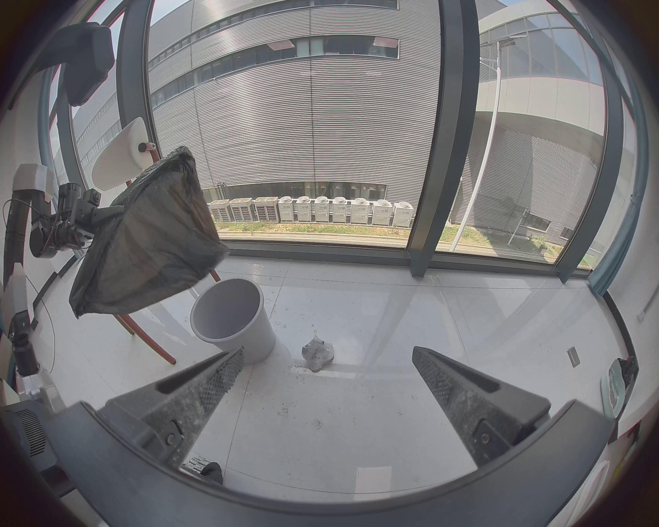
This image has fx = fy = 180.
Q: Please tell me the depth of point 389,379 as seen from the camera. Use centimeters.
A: 51.2cm
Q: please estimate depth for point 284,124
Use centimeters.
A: 62.6cm
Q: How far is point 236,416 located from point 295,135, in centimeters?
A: 106.6cm
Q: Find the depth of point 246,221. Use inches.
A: 37.7in
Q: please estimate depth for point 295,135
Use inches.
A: 25.7in
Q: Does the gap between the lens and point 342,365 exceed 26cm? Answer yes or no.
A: yes
